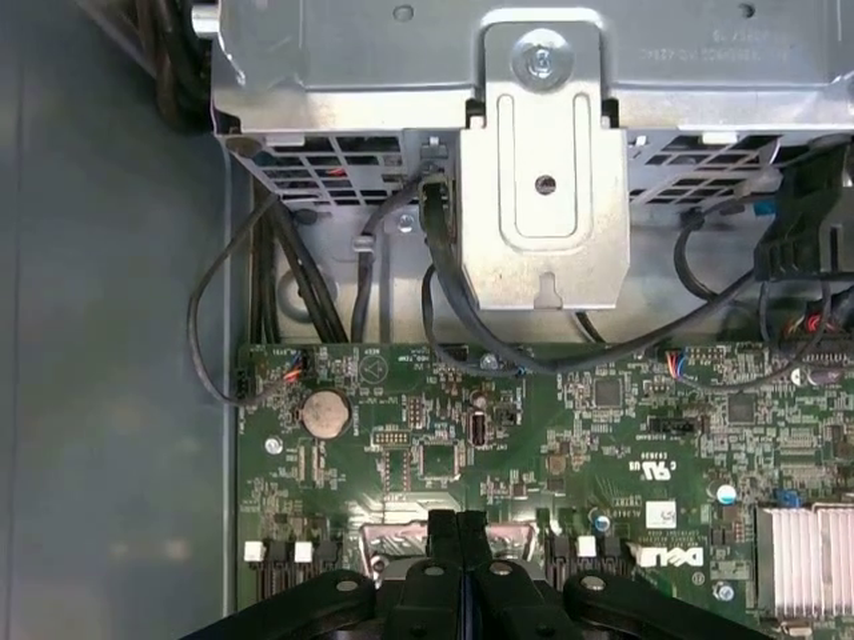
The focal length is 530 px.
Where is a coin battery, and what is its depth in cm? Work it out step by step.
Pixel: (326, 412)
Edges: (307, 431), (343, 395)
Size in pixels = √((343 − 307)² + (431 − 395)²) = 51 px
Real size ≈ 2.2 cm
Distance from the camera = focal length × real size ÷ size in pixels = 530 × 2.2 ÷ 51 = 22.9 cm
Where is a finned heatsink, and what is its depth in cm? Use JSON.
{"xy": [806, 562], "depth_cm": 21.7}
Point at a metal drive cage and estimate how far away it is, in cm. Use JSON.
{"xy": [541, 162], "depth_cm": 15.2}
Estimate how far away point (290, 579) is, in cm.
21.9
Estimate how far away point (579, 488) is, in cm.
22.9
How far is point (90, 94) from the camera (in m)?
0.136
